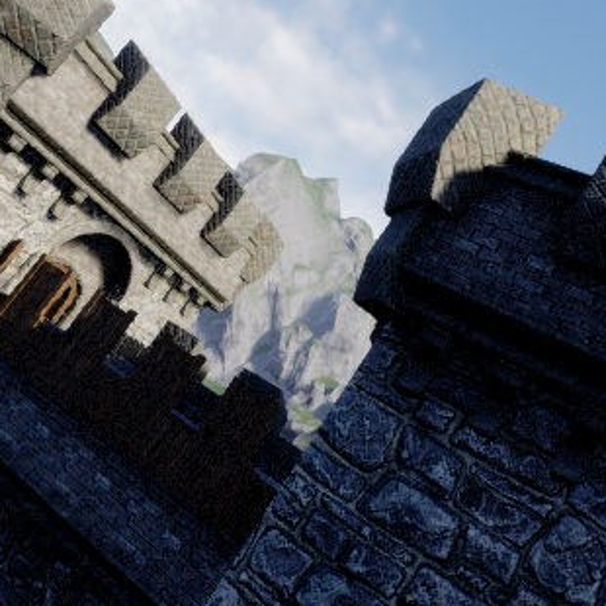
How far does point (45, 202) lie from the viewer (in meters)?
15.3

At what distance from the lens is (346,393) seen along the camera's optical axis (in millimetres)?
7967

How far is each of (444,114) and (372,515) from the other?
17.4 feet

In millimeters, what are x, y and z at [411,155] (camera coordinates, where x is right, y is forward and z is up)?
(1525, 8519, 2025)

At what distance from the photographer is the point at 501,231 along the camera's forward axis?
7532 mm

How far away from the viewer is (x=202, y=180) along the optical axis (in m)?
17.4

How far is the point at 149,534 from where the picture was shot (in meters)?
11.1

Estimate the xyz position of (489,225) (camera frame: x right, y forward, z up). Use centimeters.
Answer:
(235, 762, 96)

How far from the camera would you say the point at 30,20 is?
12.8 meters

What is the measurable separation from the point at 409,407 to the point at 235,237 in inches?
506

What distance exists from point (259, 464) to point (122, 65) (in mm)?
9840

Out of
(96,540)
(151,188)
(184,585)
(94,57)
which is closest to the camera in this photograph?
(184,585)

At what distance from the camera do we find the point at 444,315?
292 inches

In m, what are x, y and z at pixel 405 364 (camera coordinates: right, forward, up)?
(1.32, 7.77, -0.78)

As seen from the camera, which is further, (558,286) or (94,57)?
(94,57)

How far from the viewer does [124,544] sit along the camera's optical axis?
11.2 m

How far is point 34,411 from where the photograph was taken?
13.1 metres

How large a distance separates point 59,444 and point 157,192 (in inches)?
289

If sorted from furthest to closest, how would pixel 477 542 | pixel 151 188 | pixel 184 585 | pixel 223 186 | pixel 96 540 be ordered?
pixel 223 186
pixel 151 188
pixel 96 540
pixel 184 585
pixel 477 542

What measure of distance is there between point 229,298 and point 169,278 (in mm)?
2539

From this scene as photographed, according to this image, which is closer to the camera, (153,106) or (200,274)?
(153,106)

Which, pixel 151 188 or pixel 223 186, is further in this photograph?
pixel 223 186

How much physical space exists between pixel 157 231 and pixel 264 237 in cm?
476
